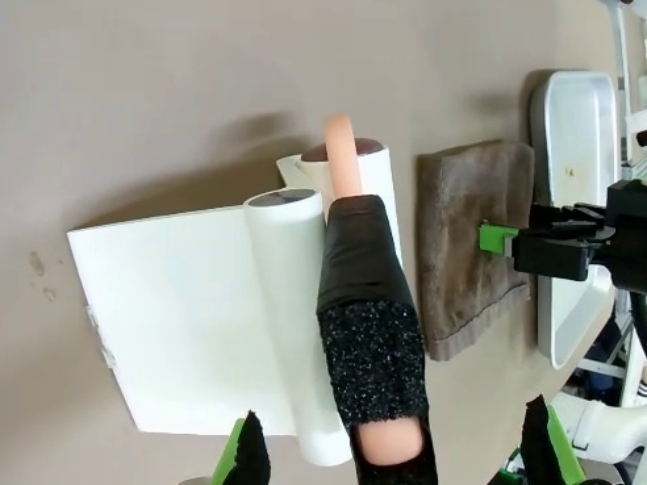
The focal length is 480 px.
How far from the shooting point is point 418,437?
4.26 inches

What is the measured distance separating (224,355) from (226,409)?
0.028m

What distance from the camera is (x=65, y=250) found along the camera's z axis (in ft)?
0.601

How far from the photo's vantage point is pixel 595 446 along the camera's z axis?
710 millimetres

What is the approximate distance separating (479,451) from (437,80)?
39.1 cm

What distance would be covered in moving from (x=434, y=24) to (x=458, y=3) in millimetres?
44

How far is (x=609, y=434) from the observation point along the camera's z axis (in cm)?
69.8

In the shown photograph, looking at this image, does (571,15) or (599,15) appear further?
(599,15)

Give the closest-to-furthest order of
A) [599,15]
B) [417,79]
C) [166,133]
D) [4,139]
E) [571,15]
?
[4,139] < [166,133] < [417,79] < [571,15] < [599,15]

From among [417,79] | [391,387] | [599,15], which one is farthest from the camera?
[599,15]

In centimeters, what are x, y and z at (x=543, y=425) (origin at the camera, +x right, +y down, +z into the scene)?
(5.8, 4.8, 11.0)

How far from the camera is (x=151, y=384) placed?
0.649ft

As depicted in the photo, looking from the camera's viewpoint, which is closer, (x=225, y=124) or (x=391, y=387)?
(x=391, y=387)

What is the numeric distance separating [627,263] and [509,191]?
12.6 centimetres

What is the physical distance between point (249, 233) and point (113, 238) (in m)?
0.059

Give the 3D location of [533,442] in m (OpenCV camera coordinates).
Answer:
(0.056, 0.053, 0.111)

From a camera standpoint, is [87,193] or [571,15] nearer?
[87,193]

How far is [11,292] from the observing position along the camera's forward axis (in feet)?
0.552

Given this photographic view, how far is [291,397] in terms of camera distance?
173 mm

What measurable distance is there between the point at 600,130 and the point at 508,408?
0.429 meters

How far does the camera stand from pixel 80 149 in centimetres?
18.3

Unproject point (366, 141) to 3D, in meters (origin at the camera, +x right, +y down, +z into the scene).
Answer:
(0.021, -0.051, 0.234)

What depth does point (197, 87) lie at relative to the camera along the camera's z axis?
0.216 m
